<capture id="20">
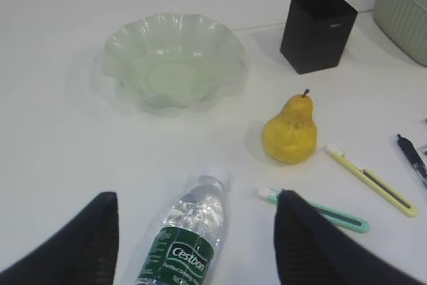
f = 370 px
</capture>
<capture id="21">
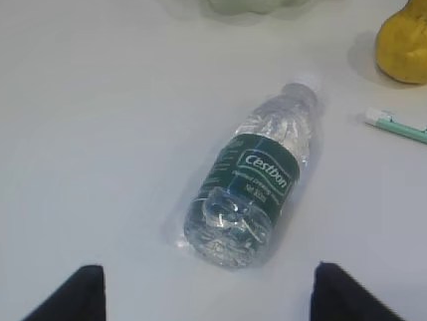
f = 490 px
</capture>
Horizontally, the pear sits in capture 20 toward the right.
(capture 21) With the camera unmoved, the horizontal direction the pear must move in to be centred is left.
